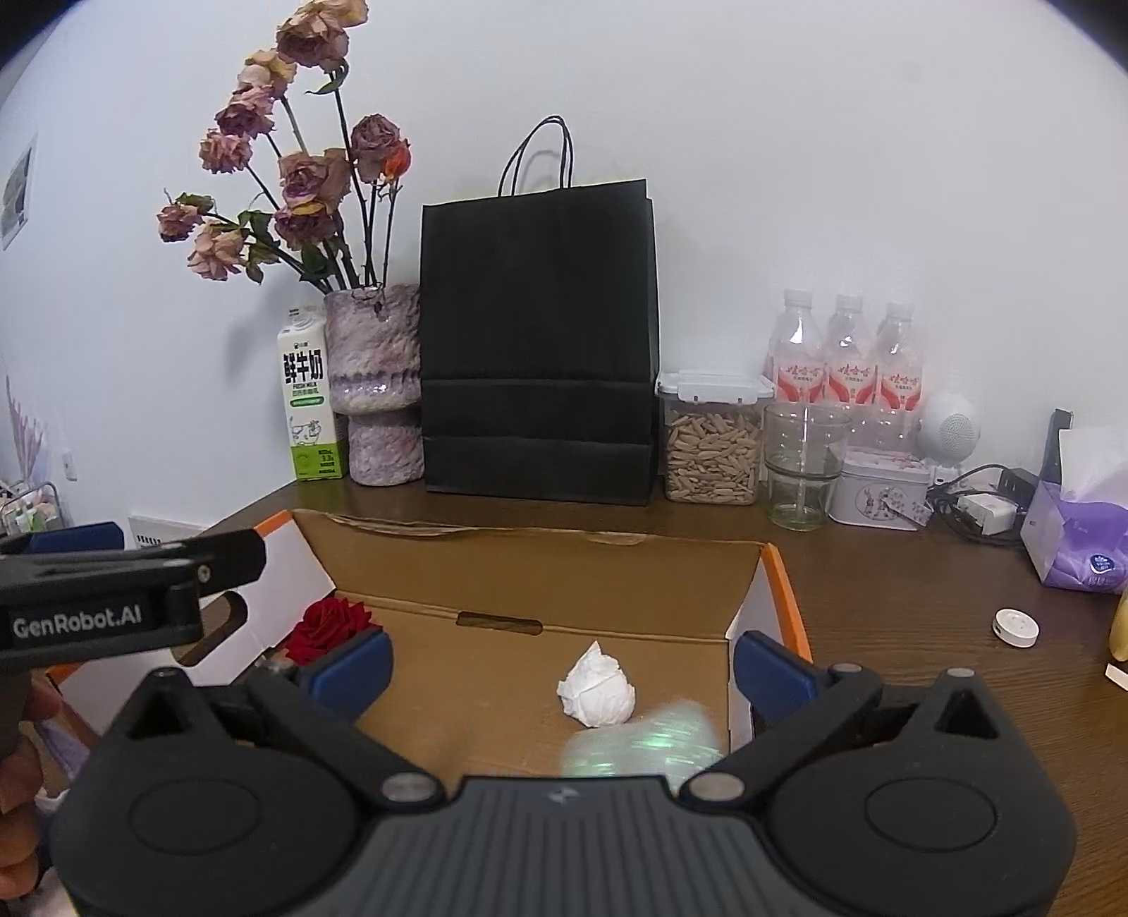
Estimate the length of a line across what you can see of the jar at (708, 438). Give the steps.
Actual size ≈ 10.0 cm
Edge pixels: (663, 436), (761, 441)
Size in pixels = √((761 - 663)² + (441 - 436)²) = 98 px
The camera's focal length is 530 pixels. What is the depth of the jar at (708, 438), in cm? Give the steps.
Distance from the camera = focal length · actual size / size in pixels = 530 · 10.0 / 98 = 54.1 cm
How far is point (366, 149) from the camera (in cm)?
39.8
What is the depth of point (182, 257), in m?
0.694
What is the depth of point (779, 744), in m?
0.065
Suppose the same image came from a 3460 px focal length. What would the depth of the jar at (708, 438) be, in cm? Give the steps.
Distance from the camera = focal length · actual size / size in pixels = 3460 · 10.0 / 98 = 353.1 cm
